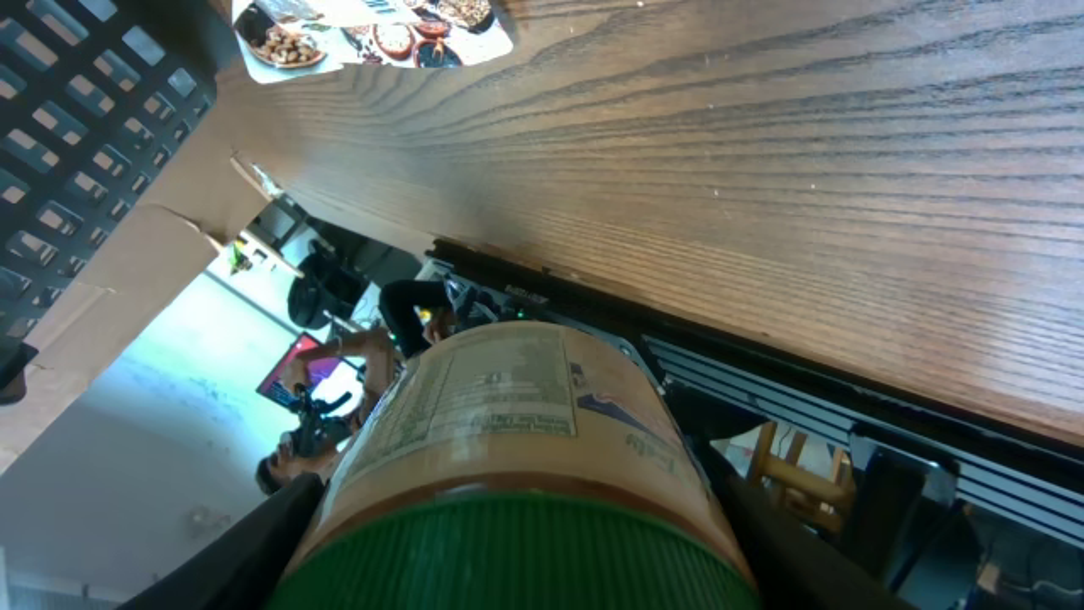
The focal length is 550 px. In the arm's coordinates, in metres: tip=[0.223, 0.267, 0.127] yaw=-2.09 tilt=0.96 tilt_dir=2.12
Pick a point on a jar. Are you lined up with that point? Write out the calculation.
Jar: pixel (507, 422)
Where the gripper would land if lowered straight down: (853, 11)
Gap right in the image ≈ -0.009 m
Gap up in the image ≈ 0.024 m, ignoring height (the point only appears below the landing spot because of the viewpoint)
Image right, in the arm's axes = (cos(yaw), sin(yaw)) = (cos(-2.09), sin(-2.09)) = (-0.496, -0.868)
Image up, in the arm's axes = (-sin(yaw), cos(yaw)) = (0.868, -0.496)
Move = gap right × image right + gap up × image up = -0.009 × (-0.496, -0.868) + 0.024 × (0.868, -0.496) = (0.025, -0.004) m
Target = tip + move = (0.223, 0.267) + (0.025, -0.004) = (0.248, 0.263) m
Distance to move = √(0.025² + (-0.004)²) = 0.025 m
Lined up (within 0.02 m)? 0.025 ≥ 0.02, so no
